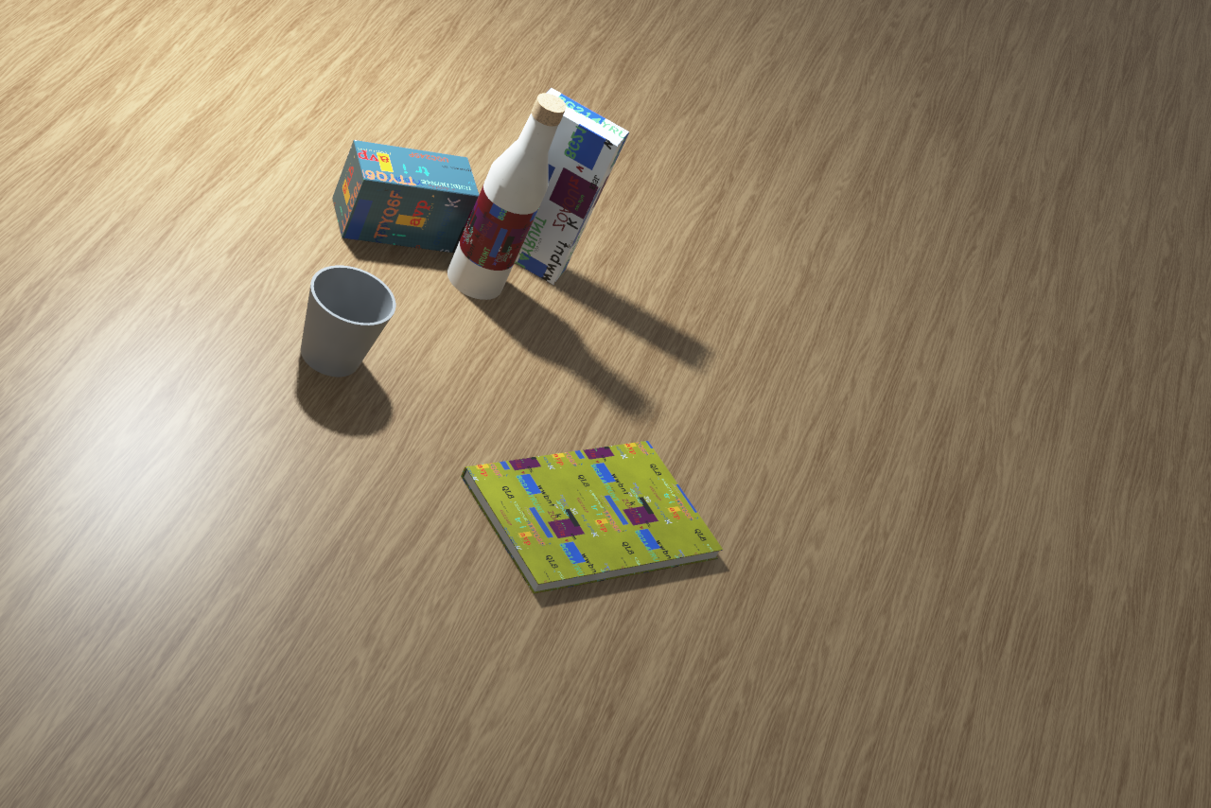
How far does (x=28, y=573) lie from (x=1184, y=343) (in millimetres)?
1521

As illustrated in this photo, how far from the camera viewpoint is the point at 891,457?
2.24 metres

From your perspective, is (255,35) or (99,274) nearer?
(99,274)

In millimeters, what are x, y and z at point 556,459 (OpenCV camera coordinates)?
(-46, 52, 2017)

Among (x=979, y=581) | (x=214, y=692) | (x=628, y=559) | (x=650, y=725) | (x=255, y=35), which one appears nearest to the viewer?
(x=214, y=692)

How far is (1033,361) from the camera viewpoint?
247.8 cm

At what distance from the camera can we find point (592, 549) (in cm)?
194.5

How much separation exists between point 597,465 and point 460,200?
0.33 m

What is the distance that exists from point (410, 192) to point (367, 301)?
0.17m

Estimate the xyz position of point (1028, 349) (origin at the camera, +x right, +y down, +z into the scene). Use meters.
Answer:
(0.496, -0.064, 2.493)

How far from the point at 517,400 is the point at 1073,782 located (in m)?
0.64

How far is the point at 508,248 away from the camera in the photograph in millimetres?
2136

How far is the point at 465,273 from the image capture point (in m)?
2.16

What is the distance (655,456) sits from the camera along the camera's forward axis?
2.07 meters

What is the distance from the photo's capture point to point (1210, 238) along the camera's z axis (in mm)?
2864

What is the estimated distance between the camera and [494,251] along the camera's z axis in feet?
7.00

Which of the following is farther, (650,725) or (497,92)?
(497,92)
